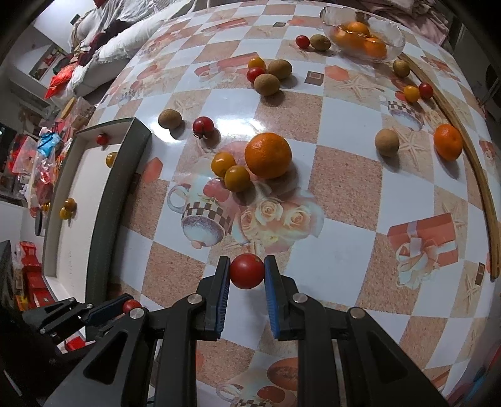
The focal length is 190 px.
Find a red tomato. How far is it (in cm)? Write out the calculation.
Pixel: (247, 267)
Endpoints: (247, 253), (247, 289)
Span in pixels = 289 - 253 = 36 px
True span ≈ 2.3 cm
Distance from the camera = focal length · true span / span in pixels = 190 · 2.3 / 36 = 12.1 cm
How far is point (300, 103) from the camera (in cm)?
16.9
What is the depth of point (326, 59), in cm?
17.2
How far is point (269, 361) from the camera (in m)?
0.13
